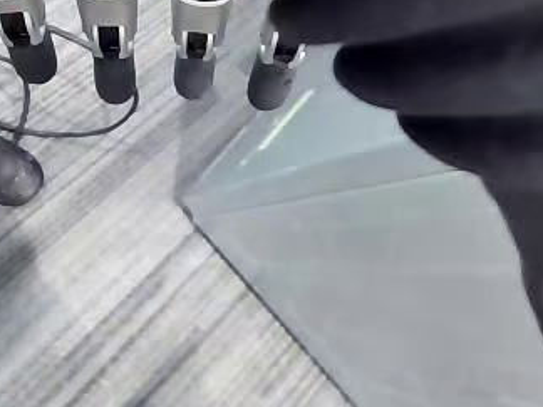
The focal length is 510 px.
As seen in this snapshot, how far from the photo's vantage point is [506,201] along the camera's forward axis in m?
0.071

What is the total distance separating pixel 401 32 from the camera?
56 millimetres

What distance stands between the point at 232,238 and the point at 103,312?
0.167 metres

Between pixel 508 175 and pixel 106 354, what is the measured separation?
22.62 inches

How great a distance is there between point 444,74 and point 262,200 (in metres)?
0.437

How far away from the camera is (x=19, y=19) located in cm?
13.0

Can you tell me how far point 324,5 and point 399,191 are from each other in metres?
0.294

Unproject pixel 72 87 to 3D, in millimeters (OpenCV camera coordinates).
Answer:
(-236, -136, 569)

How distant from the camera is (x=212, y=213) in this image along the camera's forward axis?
59.1cm

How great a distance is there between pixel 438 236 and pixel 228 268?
0.339 meters

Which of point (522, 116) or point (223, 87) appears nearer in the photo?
point (522, 116)

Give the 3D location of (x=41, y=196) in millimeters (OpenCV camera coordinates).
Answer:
(-258, -7, 547)

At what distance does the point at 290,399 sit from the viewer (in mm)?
674

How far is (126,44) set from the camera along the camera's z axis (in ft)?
0.535

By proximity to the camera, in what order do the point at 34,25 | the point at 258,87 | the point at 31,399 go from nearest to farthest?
1. the point at 34,25
2. the point at 258,87
3. the point at 31,399

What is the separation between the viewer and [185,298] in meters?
0.618

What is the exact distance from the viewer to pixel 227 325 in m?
0.639

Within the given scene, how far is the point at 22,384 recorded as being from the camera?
1.749 ft

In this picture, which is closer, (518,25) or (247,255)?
(518,25)

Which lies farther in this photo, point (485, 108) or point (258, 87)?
point (258, 87)

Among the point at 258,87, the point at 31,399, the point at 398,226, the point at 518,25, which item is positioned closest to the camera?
the point at 518,25

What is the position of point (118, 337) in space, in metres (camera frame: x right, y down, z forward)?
(-0.175, 0.150, 0.580)

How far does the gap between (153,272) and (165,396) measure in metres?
0.137
